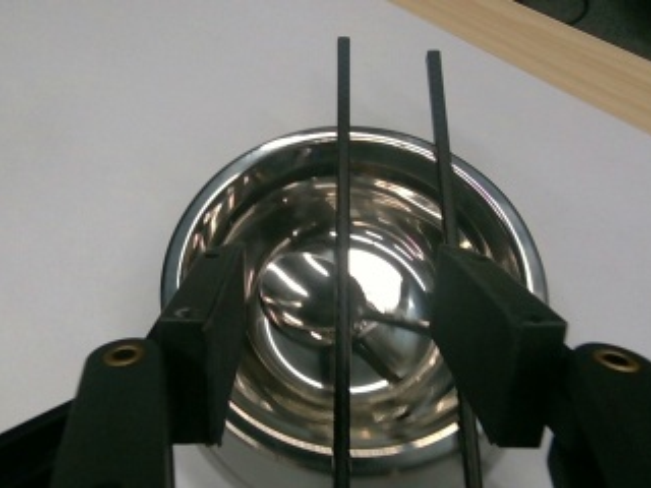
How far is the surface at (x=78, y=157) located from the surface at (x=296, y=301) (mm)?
161 millimetres
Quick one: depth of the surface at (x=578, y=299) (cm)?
21.4 centimetres
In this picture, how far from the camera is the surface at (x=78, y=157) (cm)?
24.8 centimetres
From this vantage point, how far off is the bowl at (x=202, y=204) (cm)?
17.5 centimetres
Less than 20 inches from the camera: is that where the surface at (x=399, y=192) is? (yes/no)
Yes
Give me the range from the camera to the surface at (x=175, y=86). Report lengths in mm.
279 millimetres
